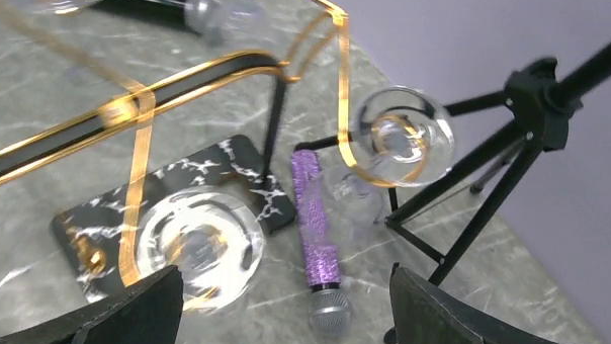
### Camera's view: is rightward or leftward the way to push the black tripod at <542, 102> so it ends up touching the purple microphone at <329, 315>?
leftward

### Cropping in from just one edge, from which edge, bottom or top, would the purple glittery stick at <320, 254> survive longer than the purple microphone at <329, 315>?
bottom

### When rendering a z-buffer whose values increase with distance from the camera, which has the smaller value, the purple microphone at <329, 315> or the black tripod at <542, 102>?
the black tripod

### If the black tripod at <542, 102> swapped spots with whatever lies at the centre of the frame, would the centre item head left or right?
right

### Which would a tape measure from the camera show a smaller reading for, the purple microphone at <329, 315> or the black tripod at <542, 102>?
the black tripod

